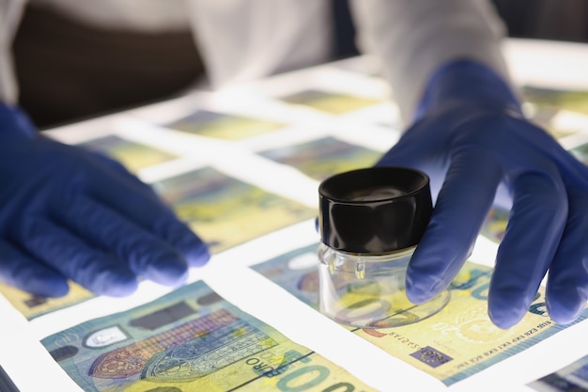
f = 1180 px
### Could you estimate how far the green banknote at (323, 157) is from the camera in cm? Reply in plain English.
70.2 cm from the camera.

